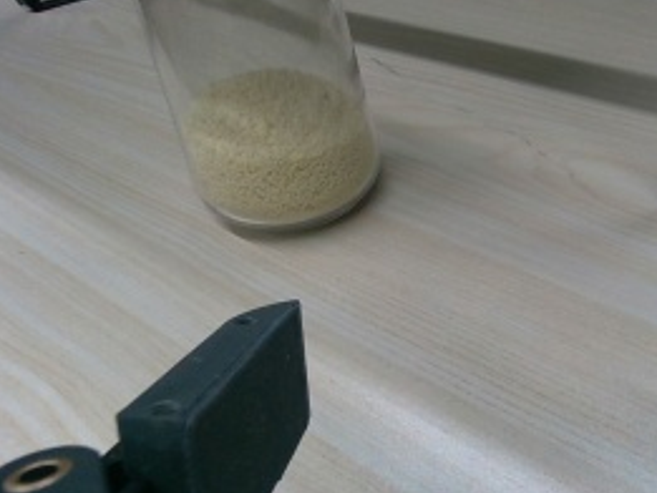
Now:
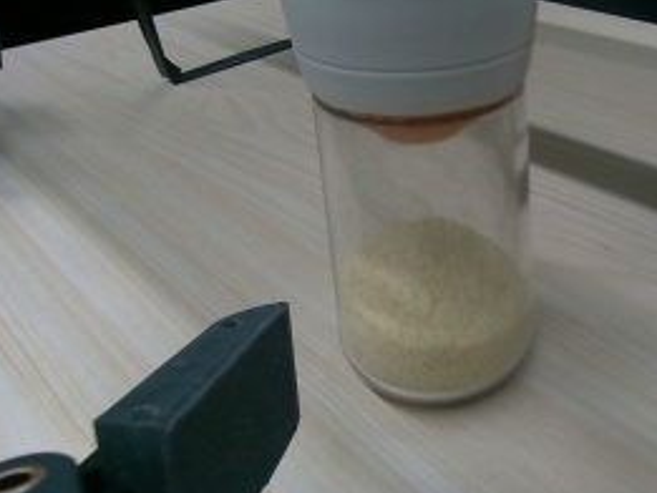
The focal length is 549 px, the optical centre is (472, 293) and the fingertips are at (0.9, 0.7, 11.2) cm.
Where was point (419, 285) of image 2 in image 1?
[256, 115]
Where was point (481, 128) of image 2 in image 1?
out of view
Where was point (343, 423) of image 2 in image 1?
[203, 258]
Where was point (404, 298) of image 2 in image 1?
[241, 126]
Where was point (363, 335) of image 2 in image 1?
[204, 160]
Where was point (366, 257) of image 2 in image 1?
[207, 99]
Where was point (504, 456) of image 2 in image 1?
[354, 264]
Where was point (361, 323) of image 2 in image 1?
[200, 149]
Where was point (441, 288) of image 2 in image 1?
[277, 116]
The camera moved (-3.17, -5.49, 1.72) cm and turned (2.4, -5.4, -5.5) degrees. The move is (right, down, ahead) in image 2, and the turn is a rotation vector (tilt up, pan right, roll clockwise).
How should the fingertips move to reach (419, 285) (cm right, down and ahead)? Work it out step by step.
In image 1: (256, 115)
Lens distortion: small
Without the rotation = (256, 115) rotated by (-2.4, 5.4, 5.5) degrees = (332, 128)
Parallax in y = 128 - 285 = -157 px
Pixels from centre = 128 - 293 = -165 px
Depth = (focal length * move down - pixels from centre * move ahead) / parallax = (549 * (-5.49) - (-165) * 1.72) / (-157) = (-3014.01 - (-283.8)) / (-157) = -2730.21 / (-157) = 17.4 cm
Right of the camera = (x - centre x) * depth / focal length = (419 - 472) * 17.4 / 549 = -1.7 cm
Down from the camera = (y - centre y) * depth / focal length = (285 - 293) * 17.4 / 549 = -0.3 cm
Offset = (right, down, depth) - fingertips = (-1.7, -0.3, 17.4) - (0.9, 0.7, 11.2) = (-2.6, -1.0, 6.2) cm
Between the fingers? no
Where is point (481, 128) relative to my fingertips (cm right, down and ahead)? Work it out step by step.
In image 1: out of view, so can't triangulate
Depth ~ 15.2 cm
Right of the camera = (x - centre x) * depth / focal length = (481 - 472) * 15.2 / 549 = 0.2 cm
Down from the camera = (y - centre y) * depth / focal length = (128 - 293) * 15.2 / 549 = -4.6 cm
Offset = (right, down, depth) - fingertips = (0.2, -4.6, 15.2) - (0.9, 0.7, 11.2) = (-0.7, -5.3, 4.0) cm
Between the fingers? no
